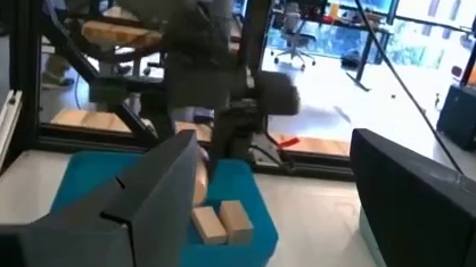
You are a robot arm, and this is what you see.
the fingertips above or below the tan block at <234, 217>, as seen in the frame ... above
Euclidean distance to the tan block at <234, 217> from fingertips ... 42.1 cm
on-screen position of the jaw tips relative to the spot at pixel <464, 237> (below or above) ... above
